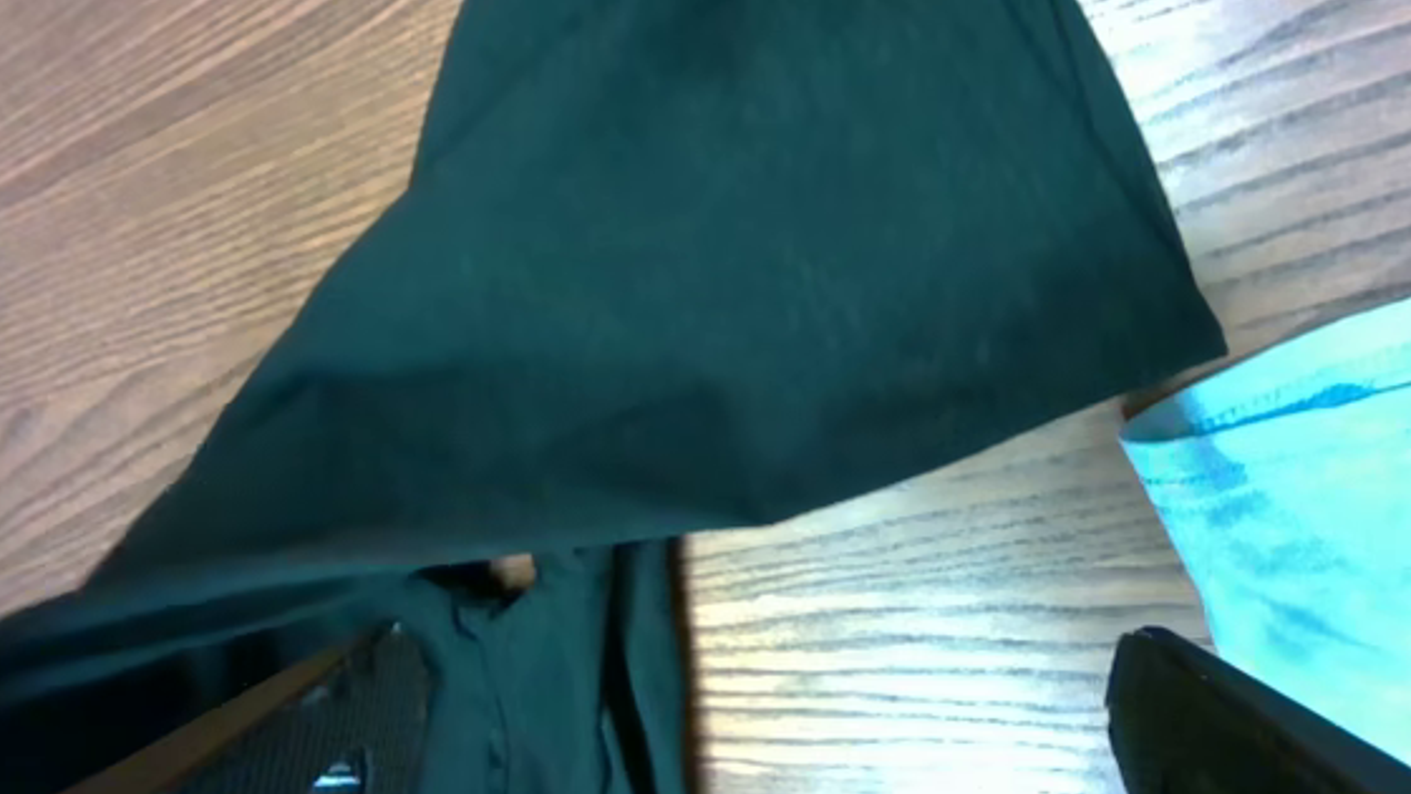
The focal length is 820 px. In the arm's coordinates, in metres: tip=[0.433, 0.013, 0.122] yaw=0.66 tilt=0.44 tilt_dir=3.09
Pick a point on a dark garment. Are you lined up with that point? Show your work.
Dark garment: pixel (767, 255)
Spot straight below the gripper: (930, 435)
Gap right in the picture ≈ -0.046 m
Gap up in the picture ≈ 0.046 m
Picture right, in the arm's axes = (cos(yaw), sin(yaw)) = (cos(0.66), sin(0.66)) = (0.790, 0.613)
Picture up, in the arm's axes = (-sin(yaw), cos(yaw)) = (-0.613, 0.790)
Move = gap right * picture right + gap up * picture up = -0.046 * (0.790, 0.613) + 0.046 * (-0.613, 0.790) = (-0.065, 0.008) m
New position = tip + move = (0.433, 0.013) + (-0.065, 0.008) = (0.368, 0.021) m
Length of the move = sqrt((-0.065)^2 + 0.008^2) = 0.065 m
Lined up (within 0.02 m)? 0.065 >= 0.02, so no
